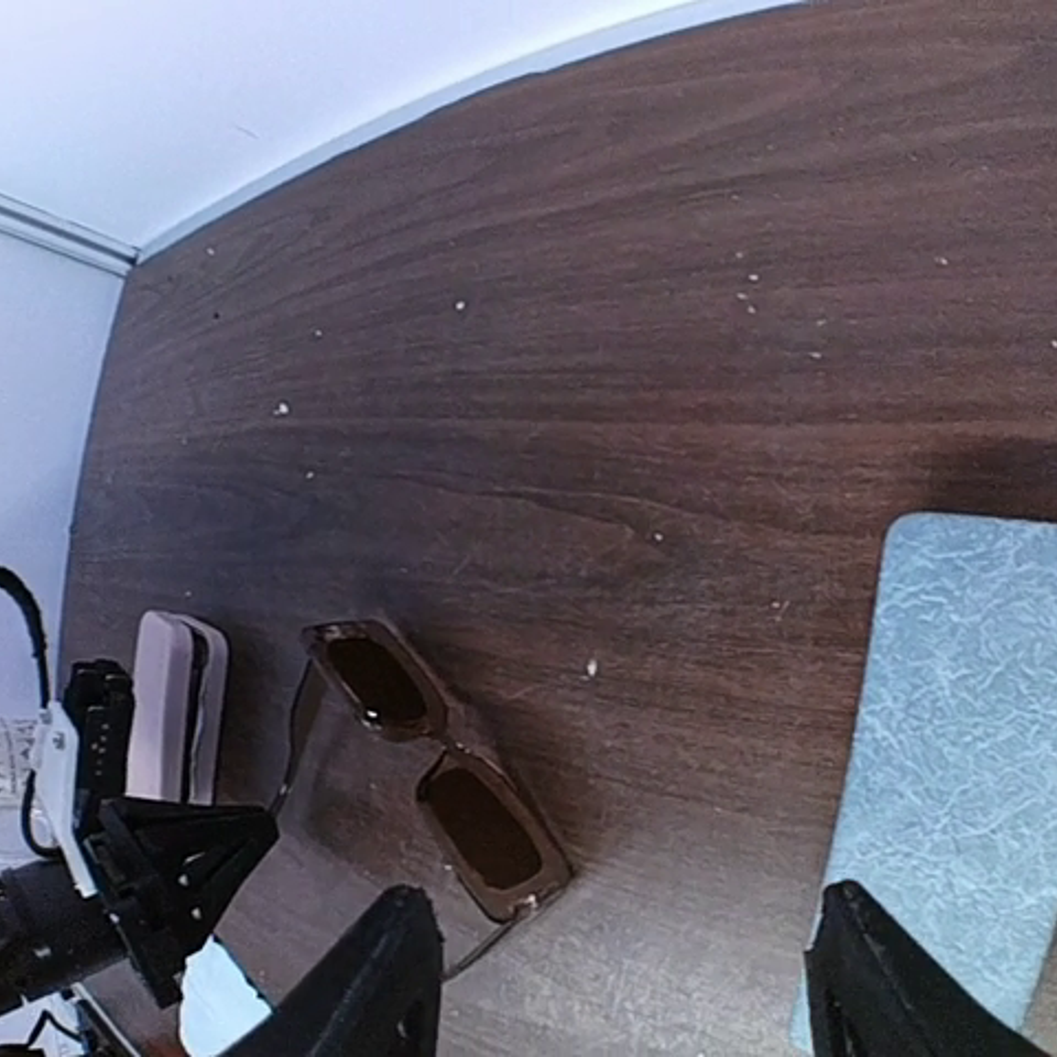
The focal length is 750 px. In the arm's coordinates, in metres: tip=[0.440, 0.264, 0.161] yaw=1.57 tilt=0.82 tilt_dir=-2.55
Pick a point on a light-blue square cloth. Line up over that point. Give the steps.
Light-blue square cloth: at (987, 677)
Going straight down, the gripper lands at: (834, 807)
Error right in the picture ≈ 0.043 m
Error up in the picture ≈ 0.032 m
Picture right, in the arm's axes = (cos(yaw), sin(yaw)) = (cos(1.57), sin(1.57)) = (0.001, 1.000)
Picture up, in the arm's axes = (-sin(yaw), cos(yaw)) = (-1.000, 0.001)
Move = error right * picture right + error up * picture up = 0.043 * (0.001, 1.000) + 0.032 * (-1.000, 0.001) = (-0.032, 0.043) m
Target = tip + move = (0.440, 0.264) + (-0.032, 0.043) = (0.408, 0.307) m
Length of the move = sqrt((-0.032)^2 + 0.043^2) = 0.054 m
Lined up to begin with (within 0.02 m)? 0.054 >= 0.02, so no
